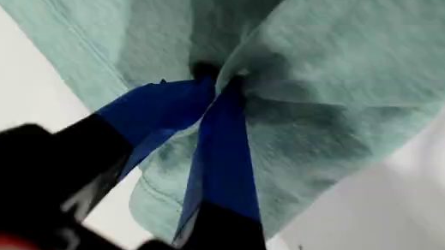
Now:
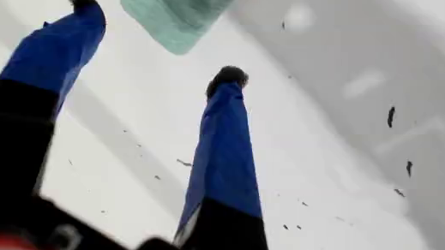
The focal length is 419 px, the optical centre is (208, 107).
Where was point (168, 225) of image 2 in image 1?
out of view
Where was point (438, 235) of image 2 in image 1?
out of view
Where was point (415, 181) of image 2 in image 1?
out of view
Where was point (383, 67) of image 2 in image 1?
out of view
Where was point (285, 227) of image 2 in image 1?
out of view
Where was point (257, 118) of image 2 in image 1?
out of view
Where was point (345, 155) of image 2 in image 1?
out of view
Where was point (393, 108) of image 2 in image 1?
out of view
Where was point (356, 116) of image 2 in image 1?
out of view
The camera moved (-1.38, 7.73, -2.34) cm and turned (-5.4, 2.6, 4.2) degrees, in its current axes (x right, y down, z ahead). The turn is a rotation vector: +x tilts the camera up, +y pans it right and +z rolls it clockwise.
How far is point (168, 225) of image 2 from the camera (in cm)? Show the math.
In image 1: out of view, so can't triangulate
Depth ~ 30.2 cm
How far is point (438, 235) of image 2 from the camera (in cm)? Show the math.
In image 1: out of view, so can't triangulate
Depth ~ 20.5 cm
